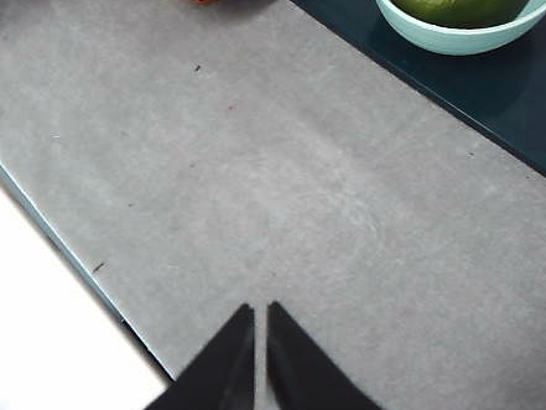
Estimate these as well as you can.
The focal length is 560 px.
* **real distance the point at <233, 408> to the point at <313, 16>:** 35 cm.
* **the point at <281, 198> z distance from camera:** 36 cm.
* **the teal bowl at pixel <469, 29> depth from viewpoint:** 34 cm.
